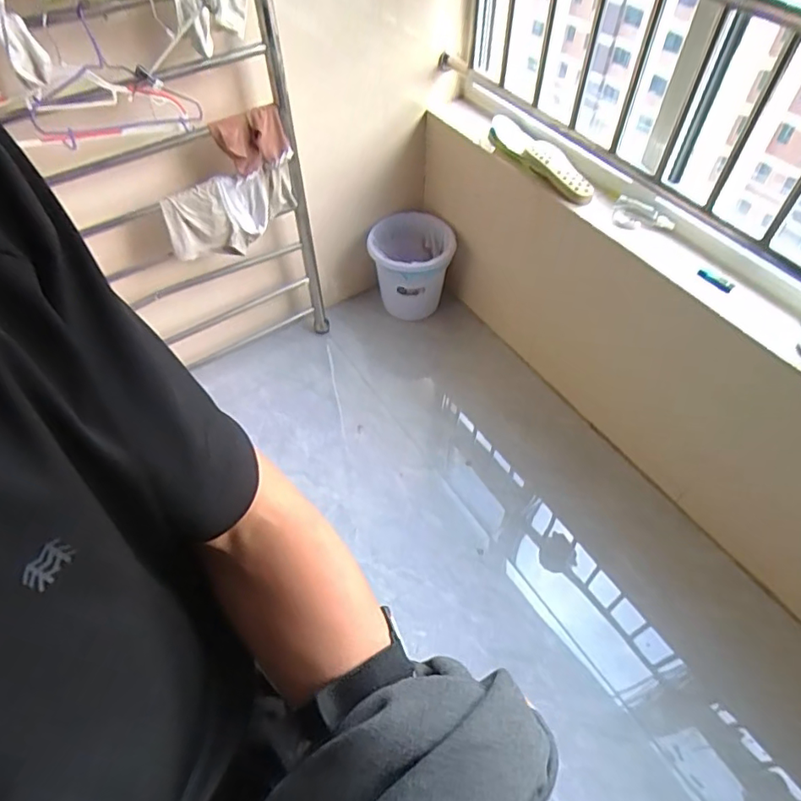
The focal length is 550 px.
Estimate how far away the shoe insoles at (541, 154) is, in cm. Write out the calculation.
Edge pixels: (491, 122), (593, 196)
True size ≈ 32.7 cm
Size in the image = sqrt((593 - 491)^2 + (196 - 122)^2) = 126 px
Distance from the camera = focal length * true size / size in the image = 550 * 32.7 / 126 = 142.7 cm
